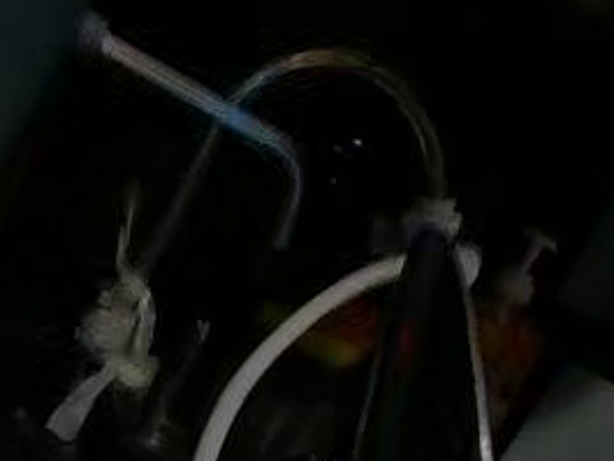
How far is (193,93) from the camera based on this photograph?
36.8cm

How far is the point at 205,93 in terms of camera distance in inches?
14.60

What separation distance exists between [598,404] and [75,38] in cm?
72.9

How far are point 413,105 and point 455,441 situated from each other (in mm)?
525

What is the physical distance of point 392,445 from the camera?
7.2cm

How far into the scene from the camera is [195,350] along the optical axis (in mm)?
526

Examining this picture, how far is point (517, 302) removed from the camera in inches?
31.90

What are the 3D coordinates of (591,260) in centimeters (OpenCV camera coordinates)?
(29.0, 3.2, 97.3)

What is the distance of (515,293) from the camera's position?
2.659 ft

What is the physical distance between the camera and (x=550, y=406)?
36.94 inches

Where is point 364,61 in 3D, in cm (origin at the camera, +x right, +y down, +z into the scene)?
(3.3, -9.8, 55.7)

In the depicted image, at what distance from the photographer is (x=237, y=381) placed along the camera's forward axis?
44.9 cm

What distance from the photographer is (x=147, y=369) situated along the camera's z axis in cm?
52.8

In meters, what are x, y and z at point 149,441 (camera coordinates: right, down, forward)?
(-0.104, 0.139, 0.610)

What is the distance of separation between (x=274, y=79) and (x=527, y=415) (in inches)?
21.98
